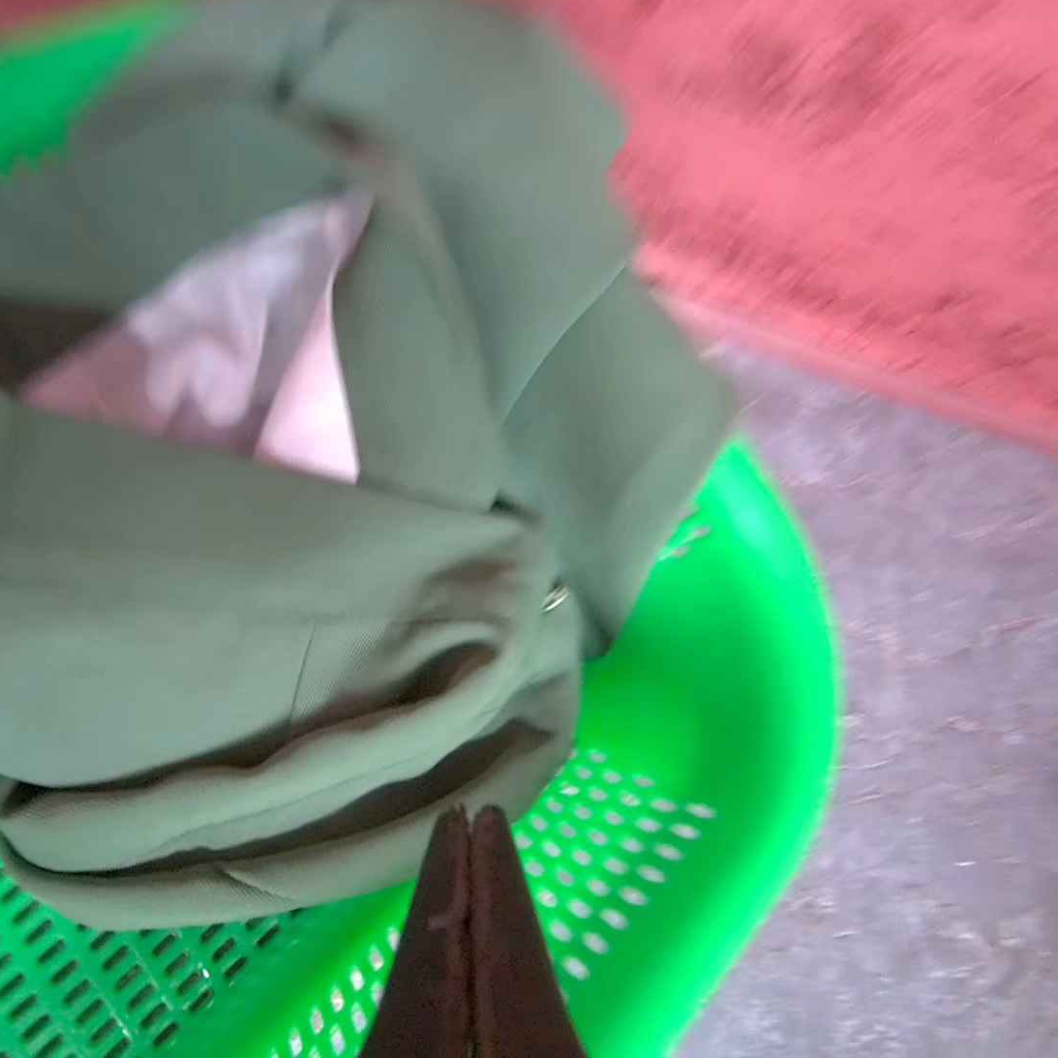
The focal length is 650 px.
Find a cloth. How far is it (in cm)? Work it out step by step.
Pixel: (235, 660)
Edges: (51, 165), (543, 784)
Span in pixels = √((543 - 51)² + (784 - 165)²) = 791 px
Physical span ≈ 20.8 cm
Depth = focal length × physical span / span in pixels = 650 × 20.8 / 791 = 17.1 cm
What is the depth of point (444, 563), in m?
0.19
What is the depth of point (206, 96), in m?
0.17
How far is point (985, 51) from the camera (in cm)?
20.7
